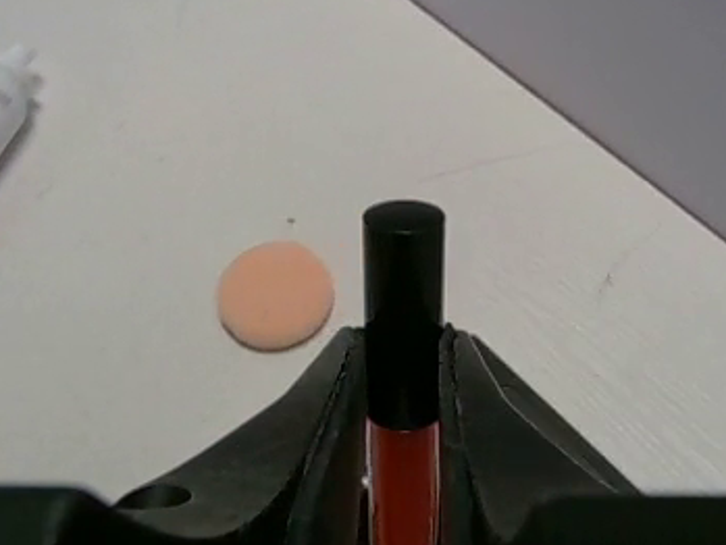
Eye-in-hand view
If I drew a straight line from the spot at (177, 177) to the spot at (444, 387), how long would it be?
A: 0.242m
B: 0.379m
C: 0.155m
B
1m — is the spot at (408, 117) closer than that to the camera?
A: No
B: Yes
B
Determine whether the spot at (385, 427) is positioned at a distance of less than 0.29m from the camera.
A: No
B: Yes
B
Tell me the distance between the spot at (385, 427) and the spot at (487, 130).
A: 0.359m
B: 0.197m
A
Please verify whether the lens is less than 1.1m from the spot at (471, 134).
A: Yes
B: No
A
The spot at (444, 387) and the spot at (543, 267): which one is nearer to the camera?
A: the spot at (444, 387)
B: the spot at (543, 267)
A
